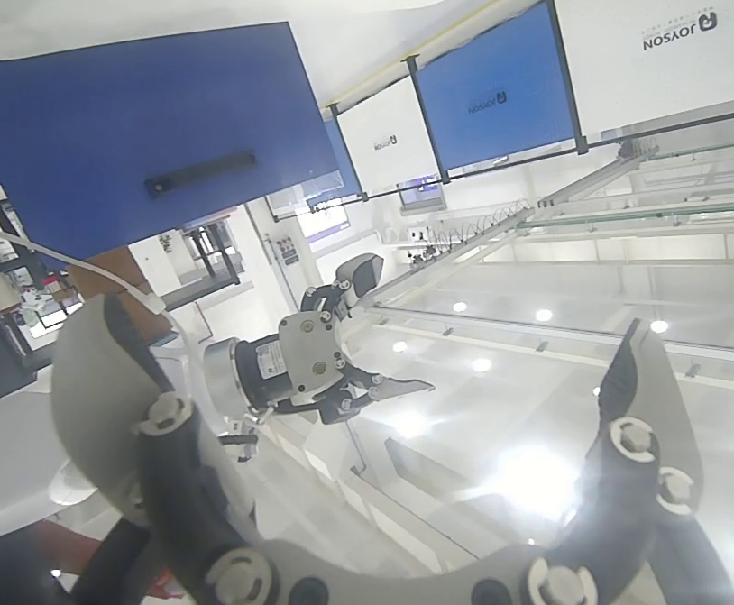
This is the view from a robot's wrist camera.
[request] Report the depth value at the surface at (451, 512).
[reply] 5506mm or so.
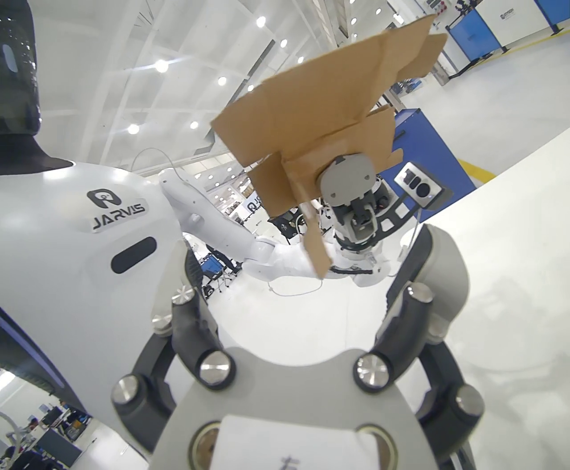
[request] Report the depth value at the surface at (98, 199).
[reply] 239mm or so.
